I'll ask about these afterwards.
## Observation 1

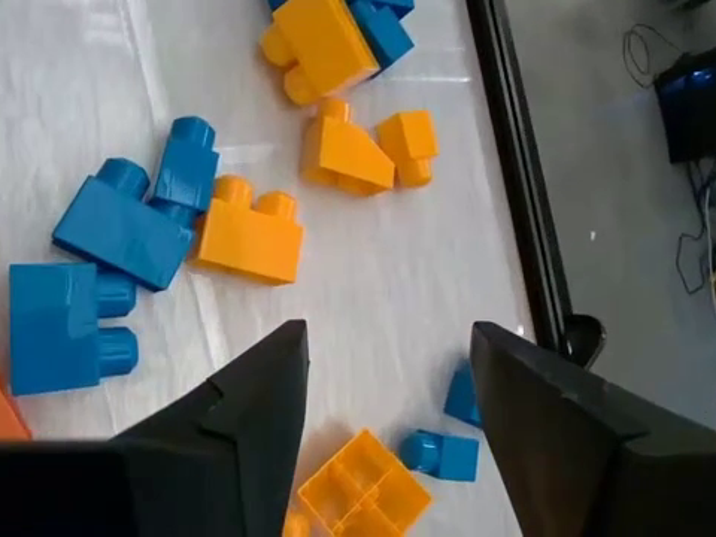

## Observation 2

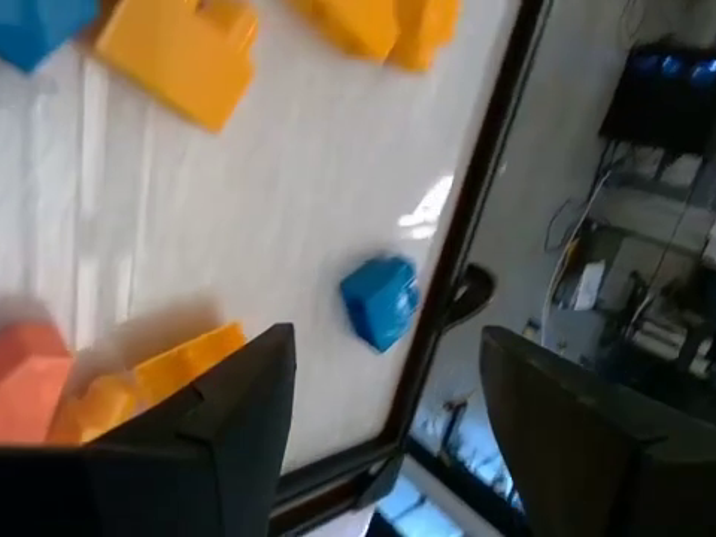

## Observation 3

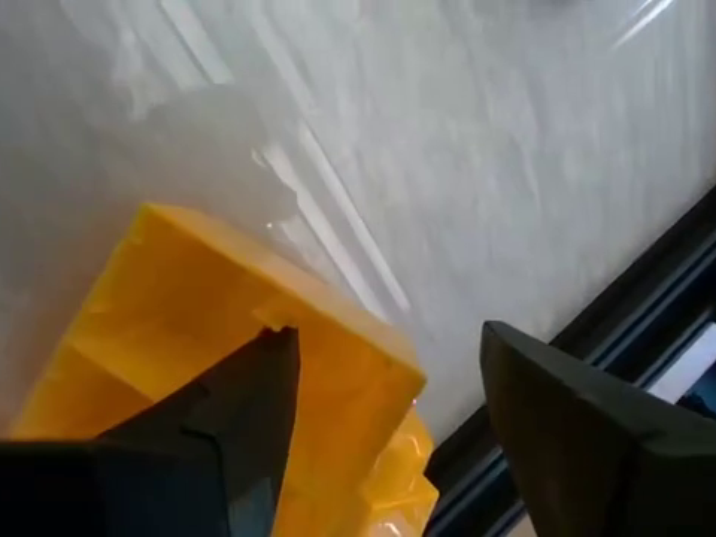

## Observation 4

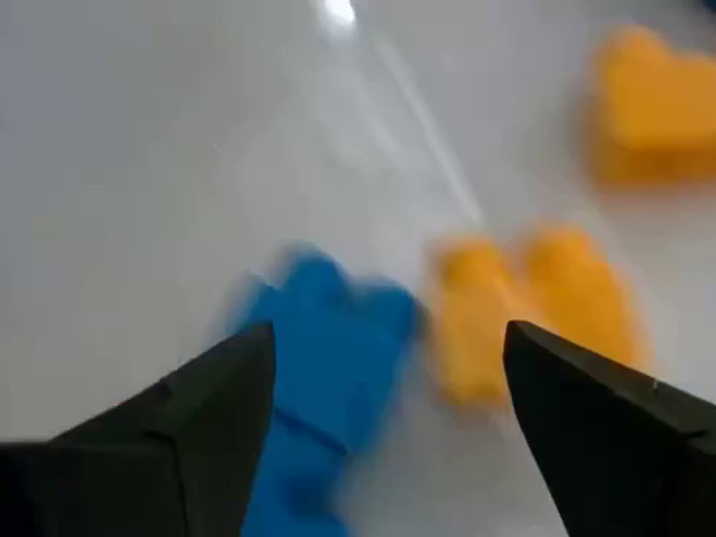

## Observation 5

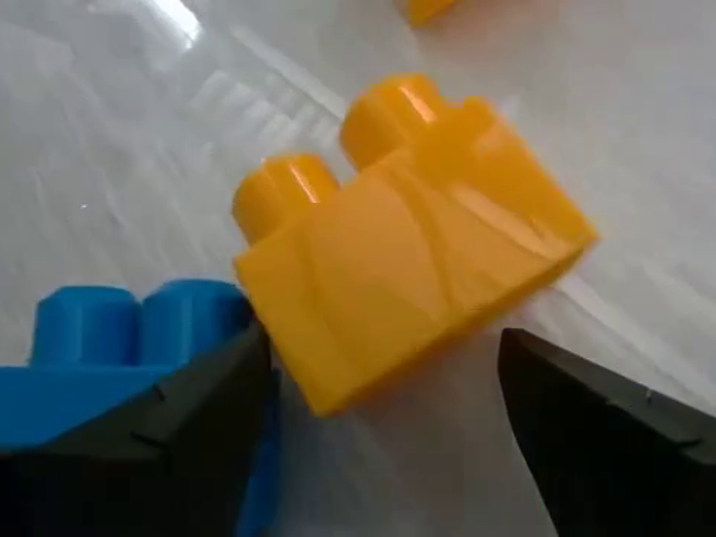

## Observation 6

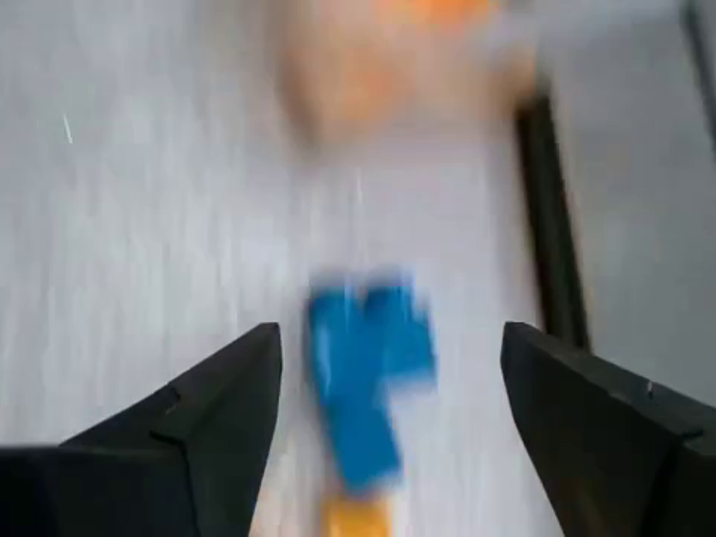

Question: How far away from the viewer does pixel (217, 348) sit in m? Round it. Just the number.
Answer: 0.26

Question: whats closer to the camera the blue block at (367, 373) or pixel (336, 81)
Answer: blue block at (367, 373)

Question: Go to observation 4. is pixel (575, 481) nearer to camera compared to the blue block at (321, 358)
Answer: yes

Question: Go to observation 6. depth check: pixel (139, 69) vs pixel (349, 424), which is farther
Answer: pixel (139, 69)

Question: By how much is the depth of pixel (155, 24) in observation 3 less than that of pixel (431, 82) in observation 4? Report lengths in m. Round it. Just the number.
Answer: 0.14

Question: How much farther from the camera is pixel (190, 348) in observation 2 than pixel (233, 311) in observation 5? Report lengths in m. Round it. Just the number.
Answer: 0.16

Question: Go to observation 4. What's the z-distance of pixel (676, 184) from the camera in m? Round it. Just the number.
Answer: 0.20

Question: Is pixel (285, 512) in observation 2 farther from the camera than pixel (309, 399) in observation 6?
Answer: yes

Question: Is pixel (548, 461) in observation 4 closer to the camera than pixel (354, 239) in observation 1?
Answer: yes

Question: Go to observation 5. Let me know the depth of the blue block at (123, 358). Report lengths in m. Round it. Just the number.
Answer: 0.11

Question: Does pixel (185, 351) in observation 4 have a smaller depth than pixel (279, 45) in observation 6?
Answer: yes

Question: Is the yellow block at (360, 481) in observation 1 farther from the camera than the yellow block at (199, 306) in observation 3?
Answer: yes

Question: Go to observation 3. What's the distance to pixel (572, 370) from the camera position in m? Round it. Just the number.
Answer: 0.08

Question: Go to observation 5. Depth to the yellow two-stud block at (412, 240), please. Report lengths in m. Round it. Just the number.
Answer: 0.10

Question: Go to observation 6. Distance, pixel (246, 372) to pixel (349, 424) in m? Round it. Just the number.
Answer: 0.17

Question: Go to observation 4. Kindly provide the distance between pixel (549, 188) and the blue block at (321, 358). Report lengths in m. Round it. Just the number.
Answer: 0.12

